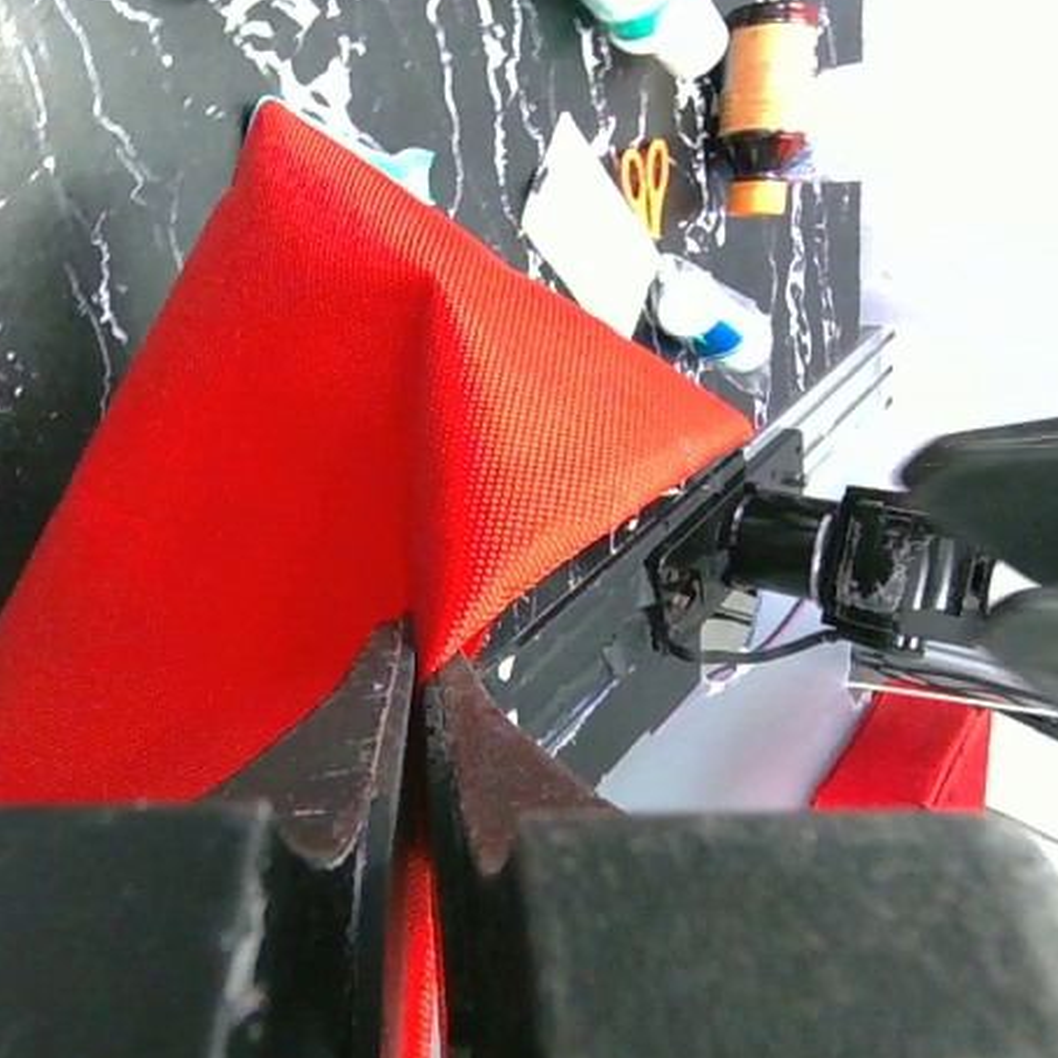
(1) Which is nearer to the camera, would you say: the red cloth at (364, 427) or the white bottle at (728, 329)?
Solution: red cloth
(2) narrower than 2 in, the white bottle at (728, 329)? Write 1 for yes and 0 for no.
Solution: 1
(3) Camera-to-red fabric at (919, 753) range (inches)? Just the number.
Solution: 33.0
